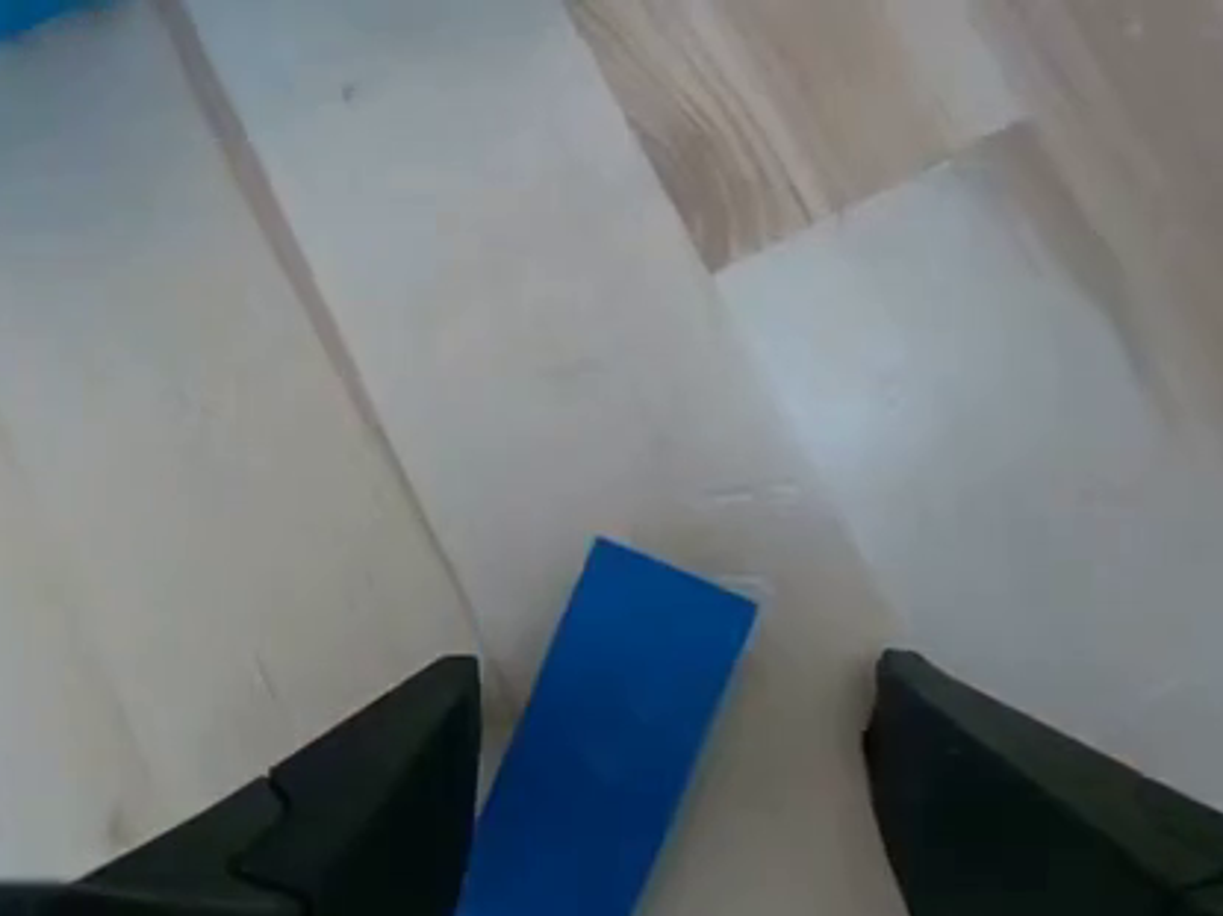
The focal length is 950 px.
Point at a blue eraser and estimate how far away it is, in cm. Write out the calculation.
Position in the image: (652, 628)
Edge pixels: (513, 741), (677, 808)
Span in pixels = sqrt((677 - 513)^2 + (808 - 741)^2) = 177 px
Physical span: about 1.9 cm
Depth = focal length * physical span / span in pixels = 950 * 1.9 / 177 = 10.2 cm
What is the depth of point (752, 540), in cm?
11.0
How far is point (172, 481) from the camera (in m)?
0.116
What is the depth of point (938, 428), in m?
0.109
